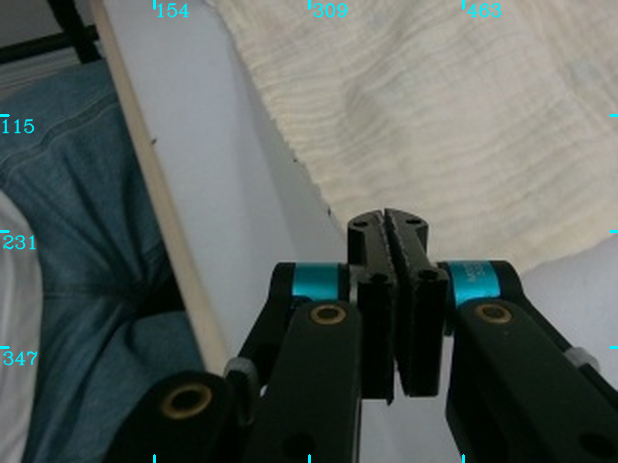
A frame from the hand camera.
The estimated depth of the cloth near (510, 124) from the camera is 8 inches.
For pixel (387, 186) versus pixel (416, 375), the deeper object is pixel (387, 186).
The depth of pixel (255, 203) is 8 inches.
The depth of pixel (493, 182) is 7 inches.
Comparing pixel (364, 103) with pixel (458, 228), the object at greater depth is pixel (364, 103).
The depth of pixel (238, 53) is 10 inches.
